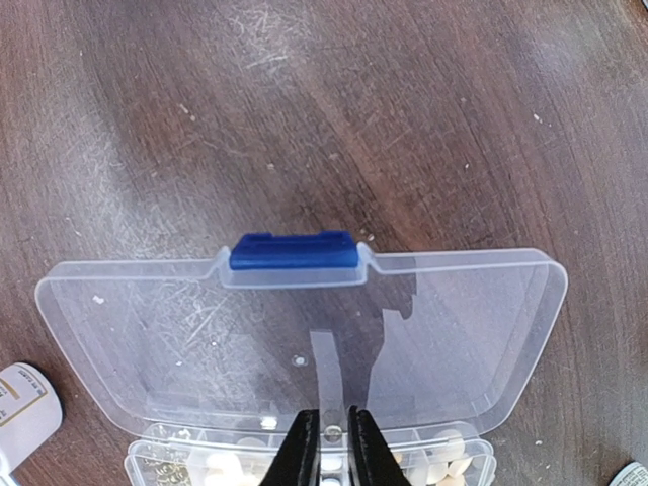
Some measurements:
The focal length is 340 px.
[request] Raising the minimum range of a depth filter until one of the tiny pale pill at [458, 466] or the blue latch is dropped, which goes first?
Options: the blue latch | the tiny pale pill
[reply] the blue latch
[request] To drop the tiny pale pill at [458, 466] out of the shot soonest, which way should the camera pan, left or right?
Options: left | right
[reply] left
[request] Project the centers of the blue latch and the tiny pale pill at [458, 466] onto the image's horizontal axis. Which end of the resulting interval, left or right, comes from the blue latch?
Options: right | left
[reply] left
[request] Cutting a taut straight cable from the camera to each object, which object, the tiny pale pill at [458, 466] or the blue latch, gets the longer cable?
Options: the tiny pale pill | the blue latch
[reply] the tiny pale pill
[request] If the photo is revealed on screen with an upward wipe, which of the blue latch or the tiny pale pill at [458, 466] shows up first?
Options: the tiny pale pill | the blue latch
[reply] the tiny pale pill
